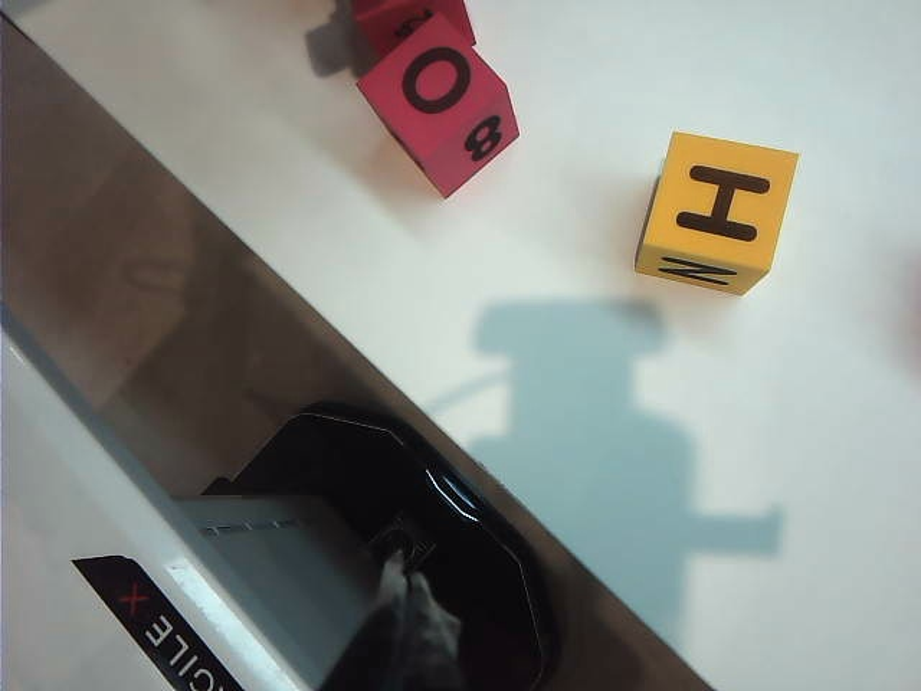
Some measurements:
Operator: In the approach direction, what's the distance between the fingertips and the H-topped yellow block?
Robot: 18.6 cm.
Operator: How much left-right adjustment before the fingers are lined up with the H-topped yellow block?
Robot: Right 10.2 cm.
